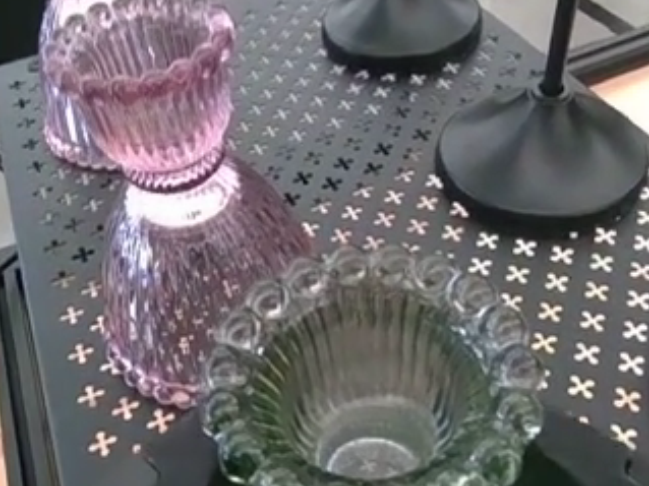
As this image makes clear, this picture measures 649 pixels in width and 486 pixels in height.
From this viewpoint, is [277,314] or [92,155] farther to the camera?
[92,155]

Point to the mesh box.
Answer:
[570,306]

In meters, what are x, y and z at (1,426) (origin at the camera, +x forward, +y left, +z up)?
(0.318, 0.161, -0.091)

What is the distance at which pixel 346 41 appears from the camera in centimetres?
28.3

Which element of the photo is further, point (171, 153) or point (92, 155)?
point (92, 155)

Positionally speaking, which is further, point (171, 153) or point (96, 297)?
point (96, 297)

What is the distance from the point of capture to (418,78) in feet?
0.91

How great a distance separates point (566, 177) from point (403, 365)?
132mm

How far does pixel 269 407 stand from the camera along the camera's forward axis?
89 millimetres

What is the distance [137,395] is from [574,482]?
0.450ft

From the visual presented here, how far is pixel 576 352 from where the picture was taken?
18.0 cm

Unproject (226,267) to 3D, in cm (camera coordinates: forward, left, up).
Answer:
(16.6, 2.5, -0.6)

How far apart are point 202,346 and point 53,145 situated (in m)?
0.13

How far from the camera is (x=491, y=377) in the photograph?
85 mm

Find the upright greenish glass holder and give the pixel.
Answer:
(369, 407)

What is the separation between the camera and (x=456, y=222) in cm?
21.8

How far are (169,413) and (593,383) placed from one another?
0.11 meters

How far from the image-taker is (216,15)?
0.14m

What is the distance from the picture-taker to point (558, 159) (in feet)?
0.69
